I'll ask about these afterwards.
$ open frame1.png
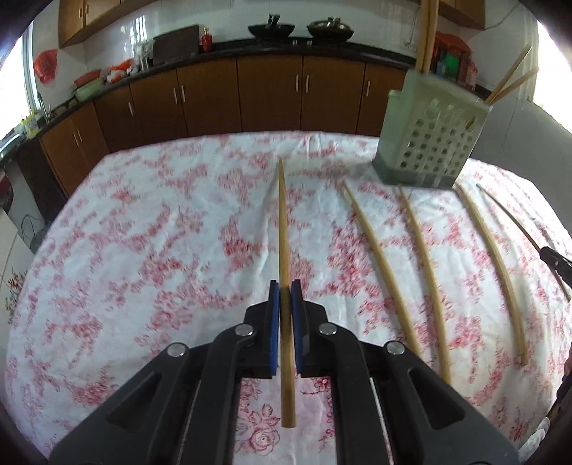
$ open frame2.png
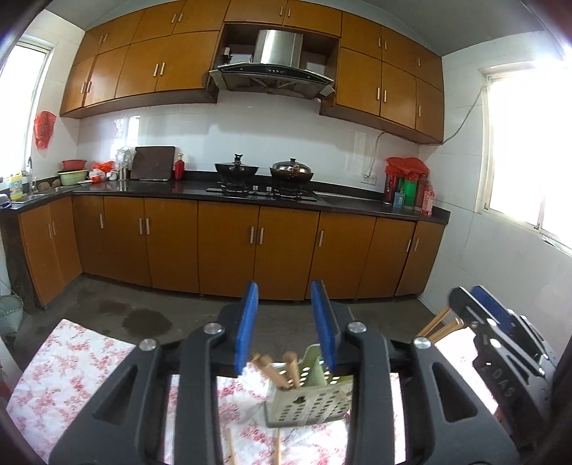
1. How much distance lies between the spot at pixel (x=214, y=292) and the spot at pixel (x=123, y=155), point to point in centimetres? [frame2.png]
Just about 143.2 cm.
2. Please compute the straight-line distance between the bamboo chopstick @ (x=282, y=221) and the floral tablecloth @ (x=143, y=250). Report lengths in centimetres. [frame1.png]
I'd say 13.2 cm.
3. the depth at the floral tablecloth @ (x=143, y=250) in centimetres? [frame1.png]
Its depth is about 17.3 cm.
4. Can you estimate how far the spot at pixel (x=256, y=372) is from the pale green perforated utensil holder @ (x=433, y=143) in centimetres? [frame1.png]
Around 26.8 cm.
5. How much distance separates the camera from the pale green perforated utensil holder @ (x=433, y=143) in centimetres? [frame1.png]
19.4 cm from the camera.
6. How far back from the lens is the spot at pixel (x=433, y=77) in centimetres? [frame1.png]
That's 13.2 cm.
